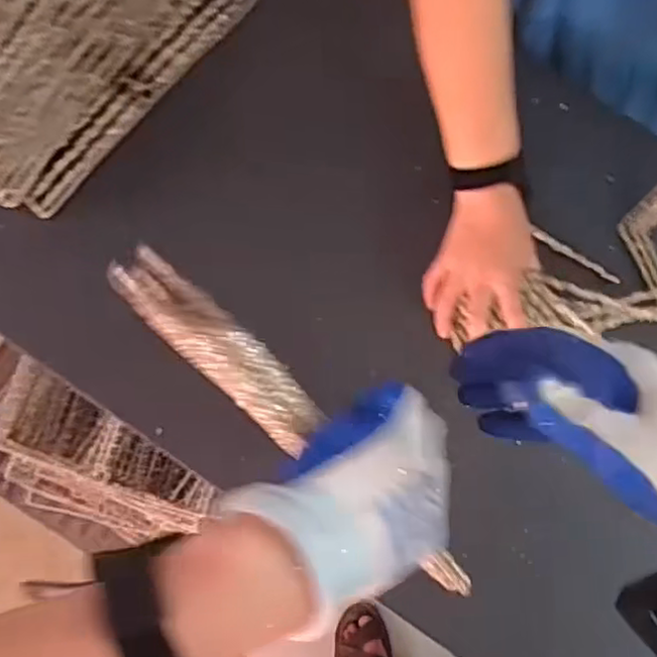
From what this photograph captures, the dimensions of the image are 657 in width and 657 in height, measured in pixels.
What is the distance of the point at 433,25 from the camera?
63.3 cm

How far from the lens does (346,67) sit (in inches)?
31.86

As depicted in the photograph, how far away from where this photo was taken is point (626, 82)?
0.887 meters

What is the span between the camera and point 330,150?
0.796 m

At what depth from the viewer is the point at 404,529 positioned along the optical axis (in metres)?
0.317

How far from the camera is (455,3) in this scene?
0.612 meters

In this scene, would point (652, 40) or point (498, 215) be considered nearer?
point (498, 215)

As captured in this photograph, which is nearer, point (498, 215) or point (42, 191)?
point (498, 215)

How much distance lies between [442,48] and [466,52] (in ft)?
0.072

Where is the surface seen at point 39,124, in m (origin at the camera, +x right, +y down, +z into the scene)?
(-0.277, -0.190, 0.838)

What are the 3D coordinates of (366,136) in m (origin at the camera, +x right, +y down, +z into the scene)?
(0.054, -0.192, 0.793)

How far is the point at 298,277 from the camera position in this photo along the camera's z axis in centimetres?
74.9

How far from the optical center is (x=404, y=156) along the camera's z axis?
0.786m

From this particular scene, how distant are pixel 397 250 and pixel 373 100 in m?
0.155

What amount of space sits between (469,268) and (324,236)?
167 millimetres

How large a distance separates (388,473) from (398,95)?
0.568 meters

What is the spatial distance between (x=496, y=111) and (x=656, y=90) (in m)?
0.386

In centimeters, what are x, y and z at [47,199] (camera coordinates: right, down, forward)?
(-28.3, -12.1, 85.7)

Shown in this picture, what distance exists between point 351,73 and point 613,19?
30.0cm

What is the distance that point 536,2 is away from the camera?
84.4 centimetres

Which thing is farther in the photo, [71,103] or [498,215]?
[71,103]
